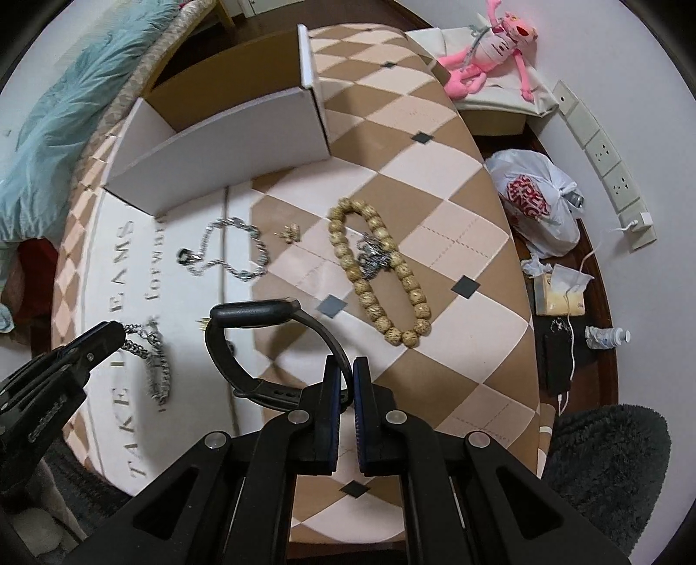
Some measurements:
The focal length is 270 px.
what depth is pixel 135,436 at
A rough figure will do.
roughly 7 inches

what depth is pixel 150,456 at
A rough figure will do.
roughly 6 inches

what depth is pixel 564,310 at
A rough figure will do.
roughly 18 inches

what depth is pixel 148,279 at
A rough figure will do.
roughly 7 inches

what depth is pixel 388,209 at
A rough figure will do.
roughly 7 inches

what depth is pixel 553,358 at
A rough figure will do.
roughly 19 inches

